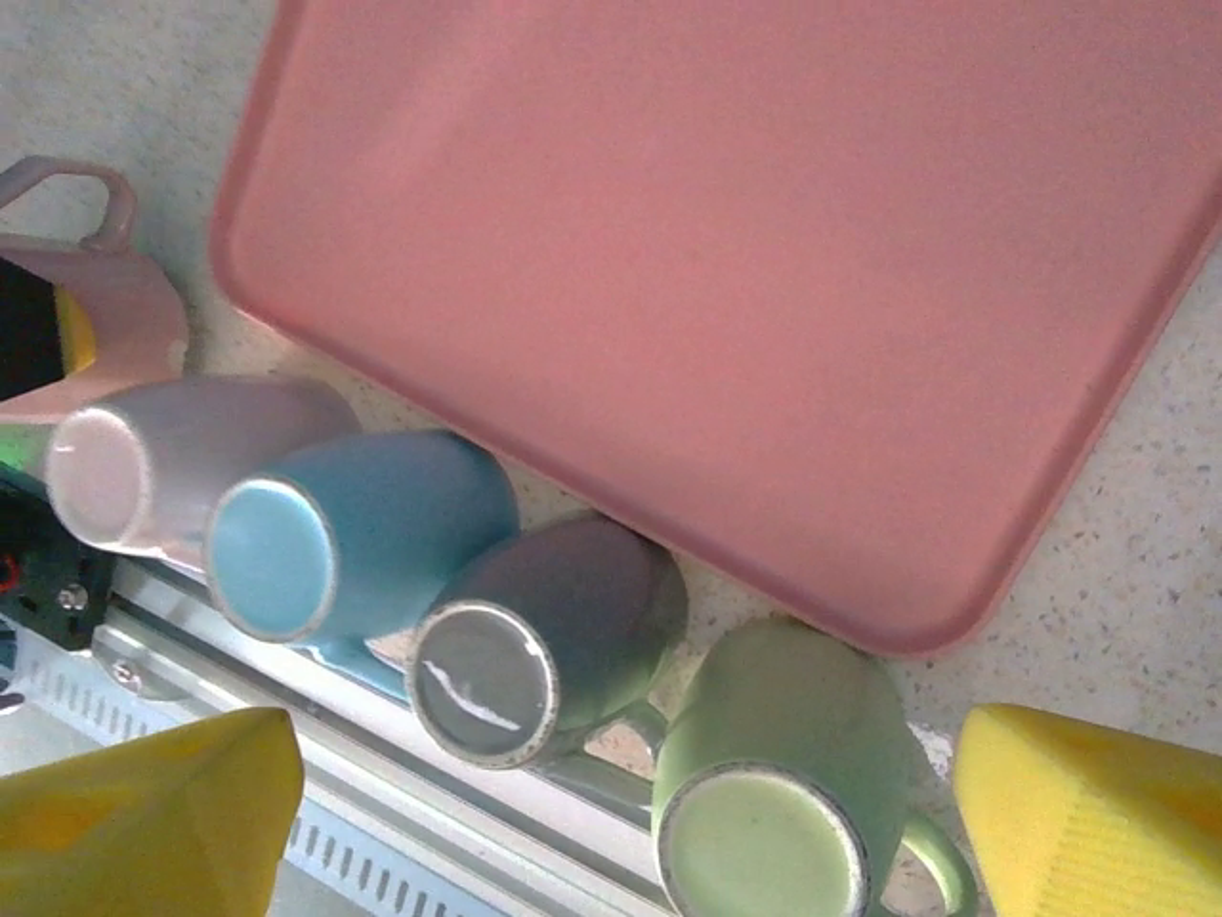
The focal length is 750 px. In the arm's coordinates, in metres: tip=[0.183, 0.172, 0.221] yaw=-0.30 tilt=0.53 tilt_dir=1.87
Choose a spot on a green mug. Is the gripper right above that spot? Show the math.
Green mug: at (764, 824)
Where the gripper would land: (792, 540)
Error right in the picture ≈ 0.003 m
Error up in the picture ≈ -0.064 m
Picture right, in the arm's axes = (cos(yaw), sin(yaw)) = (cos(-0.30), sin(-0.30)) = (0.955, -0.296)
Picture up, in the arm's axes = (-sin(yaw), cos(yaw)) = (0.296, 0.955)
Move = error right × picture right + error up × picture up = 0.003 × (0.955, -0.296) + (-0.064) × (0.296, 0.955) = (-0.016, -0.062) m
New position = tip + move = (0.183, 0.172) + (-0.016, -0.062) = (0.167, 0.110) m
Length of the move = √((-0.016)² + (-0.062)²) = 0.064 m
Lined up (within 0.02 m)? 0.064 ≥ 0.02, so no
